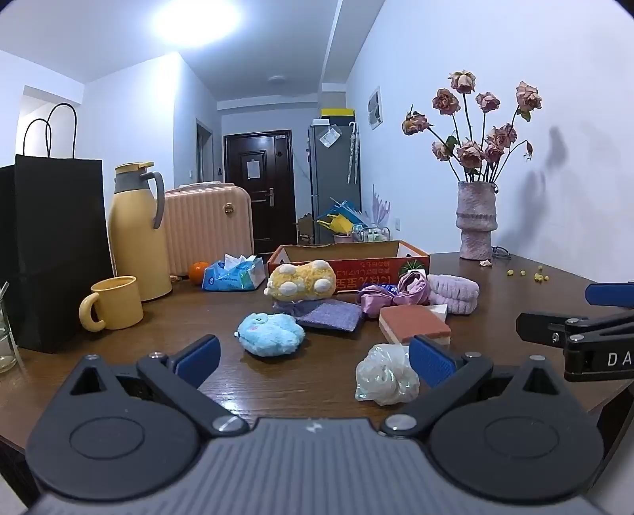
[request] Which is farther away in this picture, the point at [560, 206] or the point at [241, 38]?
[reply] My answer is the point at [241, 38].
[request] What's the distance to the point at [194, 140] from the camera position?
[reply] 3.25 meters from the camera.
[request] Along the viewing direction, how far away is the point at [244, 475]?
[reply] 0.04 meters from the camera.
[request] Need to know if the point at [383, 163] is further from the camera than the point at [412, 51].
[reply] yes
[request] What's the camera's distance to the point at [388, 274]?
[reply] Roughly 0.57 meters from the viewpoint.
[request] How far does the point at [194, 140] sit from the point at [388, 274]?
[reply] Somewhere around 3.52 meters.
